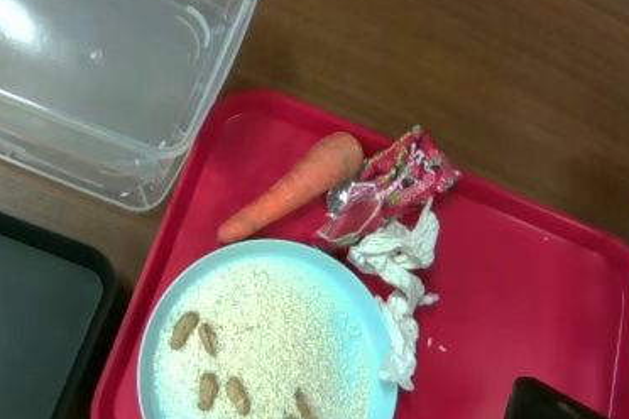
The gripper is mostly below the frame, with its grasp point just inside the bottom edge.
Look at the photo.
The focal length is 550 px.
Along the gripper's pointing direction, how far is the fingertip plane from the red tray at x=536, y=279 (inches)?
Looks like 12.6 in.
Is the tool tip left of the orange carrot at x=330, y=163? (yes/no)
Yes
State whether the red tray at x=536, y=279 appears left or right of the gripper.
Going by the photo, right.
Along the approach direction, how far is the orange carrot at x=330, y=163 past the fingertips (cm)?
Around 31.6 cm to go.
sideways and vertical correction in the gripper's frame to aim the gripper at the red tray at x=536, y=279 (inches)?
Aligning the claw with the red tray at x=536, y=279 in gripper coordinates takes 9.8 in to the right and 7.1 in down.
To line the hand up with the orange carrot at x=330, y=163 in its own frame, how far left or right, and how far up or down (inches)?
It's 2.6 in to the right and 3.0 in down in the gripper's frame.
